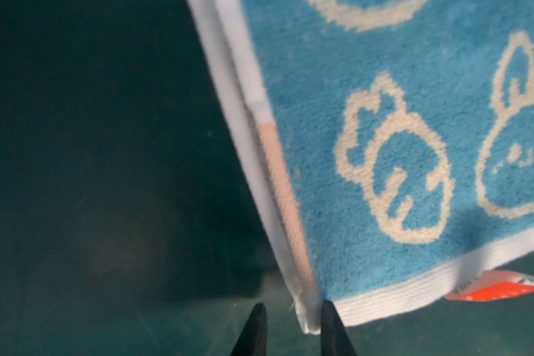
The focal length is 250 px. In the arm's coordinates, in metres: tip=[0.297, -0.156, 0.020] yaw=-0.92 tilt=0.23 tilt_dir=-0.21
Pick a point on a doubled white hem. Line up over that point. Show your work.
Doubled white hem: at (308, 313)
Spot straight below the gripper: (289, 288)
Offset right in the picture ≈ 0.007 m
Offset up in the picture ≈ -0.012 m
Picture right, in the arm's axes = (cos(yaw), sin(yaw)) = (cos(-0.92), sin(-0.92)) = (0.606, -0.796)
Picture up, in the arm's axes = (-sin(yaw), cos(yaw)) = (0.796, 0.606)
Move = offset right * picture right + offset up * picture up = 0.007 * (0.606, -0.796) + (-0.012) * (0.796, 0.606) = (-0.005, -0.013) m
Target = tip + move = (0.297, -0.156) + (-0.005, -0.013) = (0.292, -0.169) m
Distance to move = sqrt((-0.005)^2 + (-0.013)^2) = 0.014 m
Lined up to begin with (within 0.02 m)? 0.014 < 0.02, so yes
